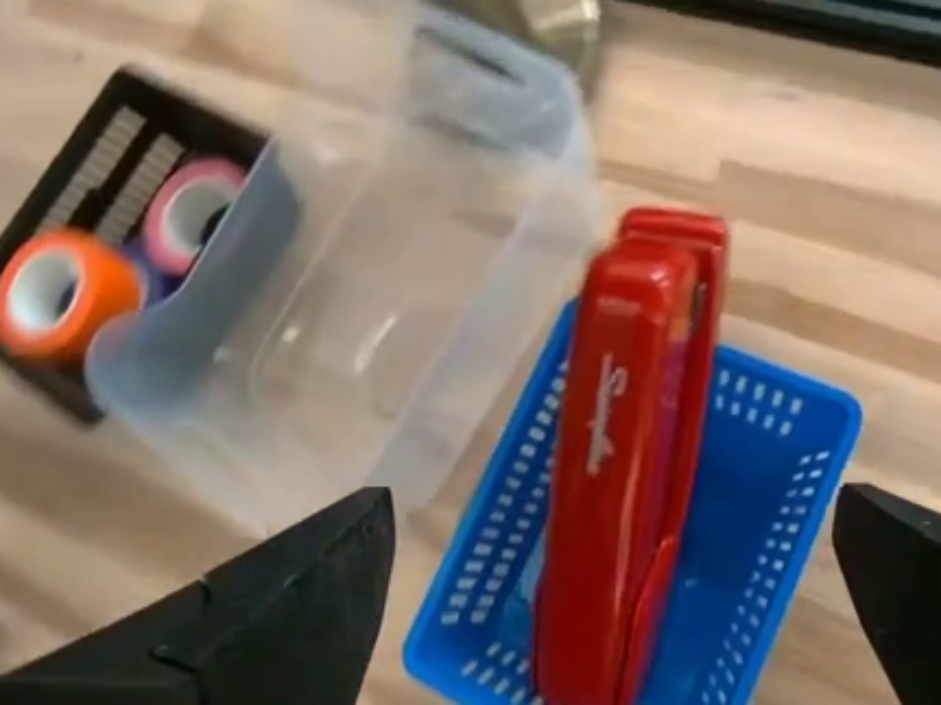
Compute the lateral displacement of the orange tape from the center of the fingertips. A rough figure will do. left 0.26 meters
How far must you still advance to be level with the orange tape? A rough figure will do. 0.25 meters
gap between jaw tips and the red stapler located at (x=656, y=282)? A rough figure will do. 0.10 meters
